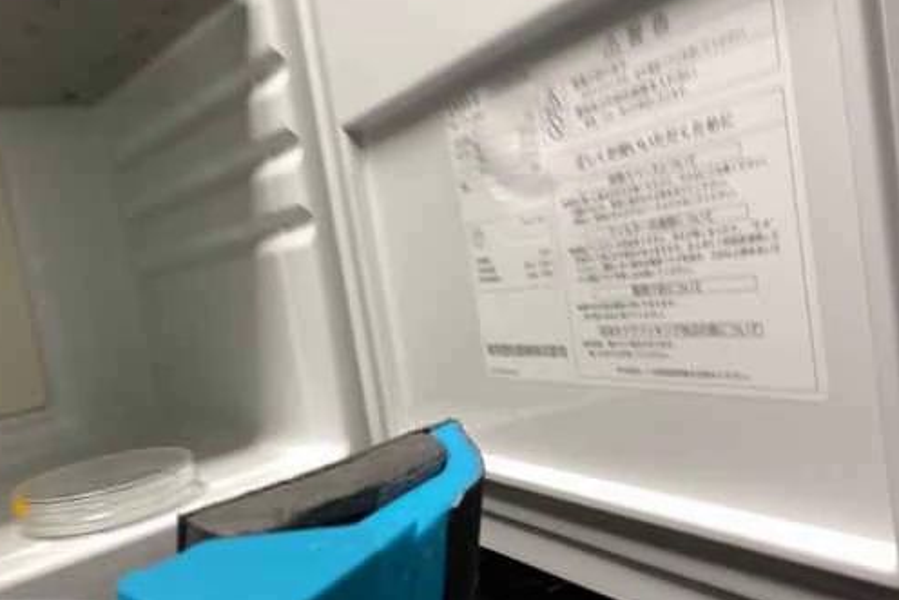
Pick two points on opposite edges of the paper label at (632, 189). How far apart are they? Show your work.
Physical size ≈ 12.5 cm
Edges: (607, 31), (663, 385)
Apparent size = √((663 − 607)² + (385 − 31)²) = 358 px
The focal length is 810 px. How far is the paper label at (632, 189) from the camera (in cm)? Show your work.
Distance = focal length × physical size / apparent size = 810 × 12.5 / 358 = 28.3 cm
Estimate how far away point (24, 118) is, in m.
0.68
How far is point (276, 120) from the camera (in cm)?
51.1
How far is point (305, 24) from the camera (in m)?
0.47
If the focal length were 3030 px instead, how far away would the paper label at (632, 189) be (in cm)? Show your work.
Distance = focal length × physical size / apparent size = 3030 × 12.5 / 358 = 105.8 cm
